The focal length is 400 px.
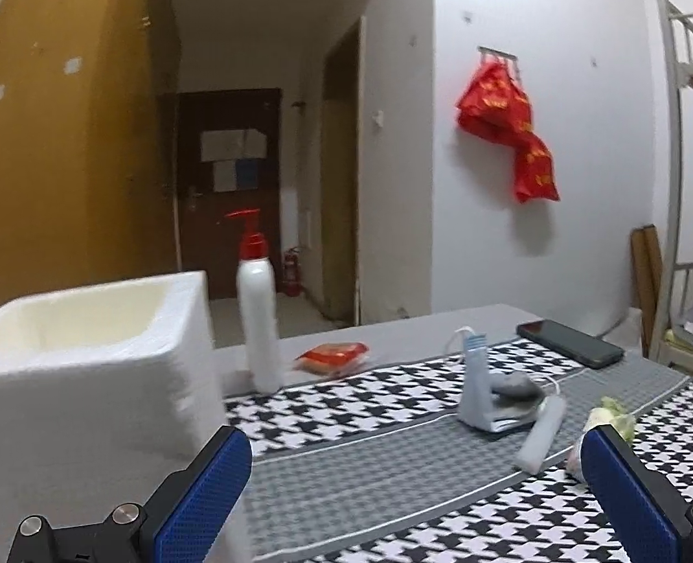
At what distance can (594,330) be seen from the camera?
1894 millimetres

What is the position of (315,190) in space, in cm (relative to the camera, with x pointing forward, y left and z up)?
(314.6, 26.3, 72.3)

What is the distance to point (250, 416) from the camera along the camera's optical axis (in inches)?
15.35

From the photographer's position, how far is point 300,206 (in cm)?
372.4

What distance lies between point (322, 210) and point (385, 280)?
1.174 m

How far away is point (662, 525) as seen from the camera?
5.0 centimetres

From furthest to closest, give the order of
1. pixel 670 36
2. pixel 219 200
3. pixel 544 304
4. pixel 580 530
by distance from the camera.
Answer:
pixel 219 200, pixel 544 304, pixel 670 36, pixel 580 530

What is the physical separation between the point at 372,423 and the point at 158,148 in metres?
2.942

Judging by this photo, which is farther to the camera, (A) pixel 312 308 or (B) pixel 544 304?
(A) pixel 312 308

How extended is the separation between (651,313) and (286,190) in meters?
3.327

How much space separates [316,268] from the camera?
10.833 ft

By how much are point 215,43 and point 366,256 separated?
2.937 metres

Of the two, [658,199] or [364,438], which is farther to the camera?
[658,199]

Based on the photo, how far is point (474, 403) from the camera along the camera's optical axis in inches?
13.11

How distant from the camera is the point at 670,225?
1.057m

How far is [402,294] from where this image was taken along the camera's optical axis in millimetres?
1804

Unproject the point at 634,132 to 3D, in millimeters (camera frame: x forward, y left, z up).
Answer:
(1745, -1602, 914)

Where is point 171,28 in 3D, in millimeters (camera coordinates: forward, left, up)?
(2511, 1490, 2013)

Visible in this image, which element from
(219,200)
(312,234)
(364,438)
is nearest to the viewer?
(364,438)

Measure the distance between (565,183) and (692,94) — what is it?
1161 millimetres

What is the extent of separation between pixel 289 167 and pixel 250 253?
364.2cm

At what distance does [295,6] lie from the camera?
8.977 ft

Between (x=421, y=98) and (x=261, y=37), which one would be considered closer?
(x=421, y=98)
